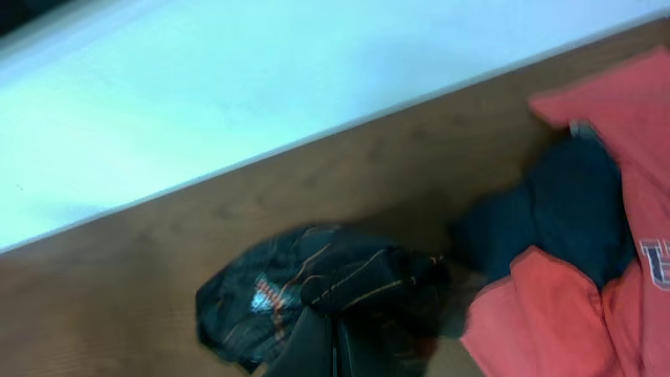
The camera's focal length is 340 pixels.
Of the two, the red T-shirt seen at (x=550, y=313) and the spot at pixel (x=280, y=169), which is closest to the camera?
Pretty sure it's the red T-shirt seen at (x=550, y=313).
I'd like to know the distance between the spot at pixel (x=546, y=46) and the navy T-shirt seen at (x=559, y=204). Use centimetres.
Roughly 30.6 centimetres.
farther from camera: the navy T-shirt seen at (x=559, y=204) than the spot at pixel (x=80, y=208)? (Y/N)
N
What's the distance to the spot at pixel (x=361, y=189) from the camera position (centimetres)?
Somewhere near 61.6 centimetres.
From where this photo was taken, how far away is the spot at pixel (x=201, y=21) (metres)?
The spot at pixel (x=201, y=21) sits about 0.462 metres away.
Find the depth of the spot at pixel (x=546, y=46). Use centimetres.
Roughly 58.4 centimetres from the viewpoint.
